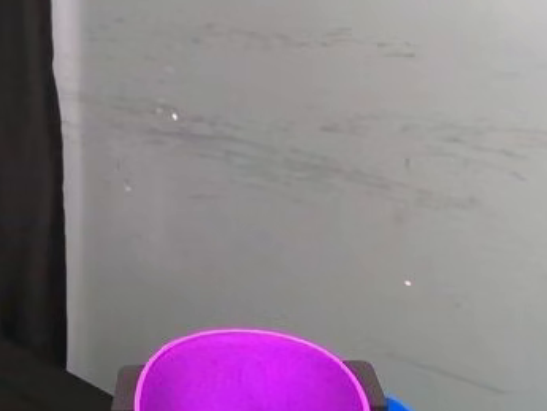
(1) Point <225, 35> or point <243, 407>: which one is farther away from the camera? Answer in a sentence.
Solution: The more distant is point <225, 35>.
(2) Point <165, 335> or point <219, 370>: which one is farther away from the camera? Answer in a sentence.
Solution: The more distant is point <165, 335>.
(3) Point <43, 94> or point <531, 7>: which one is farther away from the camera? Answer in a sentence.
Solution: The more distant is point <43, 94>.
